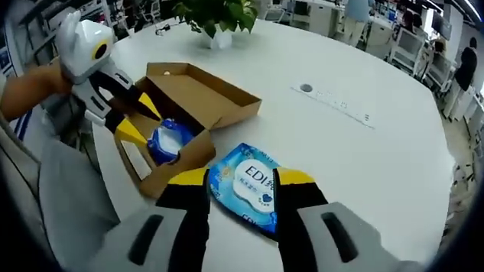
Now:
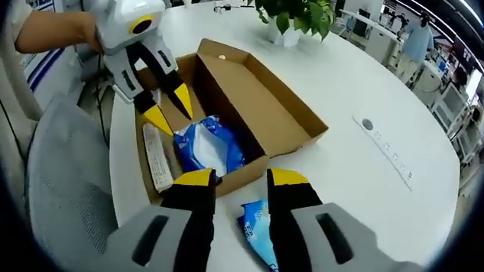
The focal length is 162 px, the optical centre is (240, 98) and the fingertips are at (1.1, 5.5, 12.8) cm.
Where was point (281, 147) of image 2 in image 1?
[219, 122]
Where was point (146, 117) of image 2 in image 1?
[120, 130]
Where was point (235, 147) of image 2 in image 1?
[187, 132]
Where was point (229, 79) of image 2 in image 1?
[177, 89]
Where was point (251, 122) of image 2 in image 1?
[193, 112]
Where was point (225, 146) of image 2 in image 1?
[180, 135]
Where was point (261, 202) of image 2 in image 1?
[216, 166]
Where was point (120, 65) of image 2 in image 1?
[88, 92]
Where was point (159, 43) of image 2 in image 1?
[114, 68]
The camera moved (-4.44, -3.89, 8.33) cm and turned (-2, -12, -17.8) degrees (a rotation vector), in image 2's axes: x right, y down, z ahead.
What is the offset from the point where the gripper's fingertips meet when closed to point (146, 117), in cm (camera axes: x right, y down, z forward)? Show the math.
In image 1: (120, 130)
Lens distortion: too large to triangulate
Depth by eye ~ 16.6 cm
Right of the camera ~ -11.1 cm
Down from the camera ~ 2.2 cm
Offset = (right, down, depth) - fingertips = (-11.1, 2.2, 16.6) - (1.1, 5.5, 12.8) = (-12.2, -3.3, 3.8) cm
Between the fingers? no
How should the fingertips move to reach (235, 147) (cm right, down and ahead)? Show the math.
In image 1: (187, 132)
Lens distortion: small
Corrected for the turn = (187, 132) rotated by (2, 12, 17.8) degrees = (216, 113)
Shift in y = 113 - 147 = -34 px
Pixels from centre = 113 - 98 = 15 px
Depth = (focal length * move down - pixels from centre * move ahead) / shift = (162 * (-3.89) - 15 * 8.33) / (-34) = (-630.18 - 124.95) / (-34) = -755.13 / (-34) = 22.2 cm
Right of the camera ~ -0.7 cm
Down from the camera ~ 6.9 cm
Offset = (right, down, depth) - fingertips = (-0.7, 6.9, 22.2) - (1.1, 5.5, 12.8) = (-1.8, 1.4, 9.4) cm
Between the fingers? no
